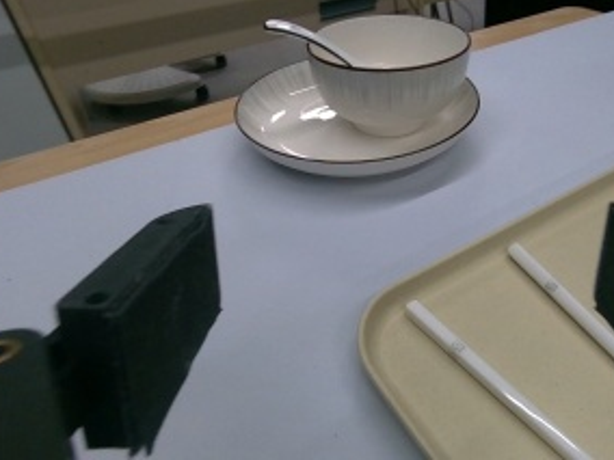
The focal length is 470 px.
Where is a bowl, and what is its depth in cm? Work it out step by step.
Position in the image: (390, 91)
Endpoints: (314, 75), (463, 75)
Size in the image = 463 - 314 = 149 px
True size: about 9.9 cm
Depth = focal length * true size / size in the image = 470 * 9.9 / 149 = 31.2 cm
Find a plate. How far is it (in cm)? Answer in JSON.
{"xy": [297, 130], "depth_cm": 36.1}
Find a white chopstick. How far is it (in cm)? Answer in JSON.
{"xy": [422, 316], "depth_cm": 21.6}
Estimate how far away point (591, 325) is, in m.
0.21
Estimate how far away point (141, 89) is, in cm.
162.9
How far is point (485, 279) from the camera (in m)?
0.24
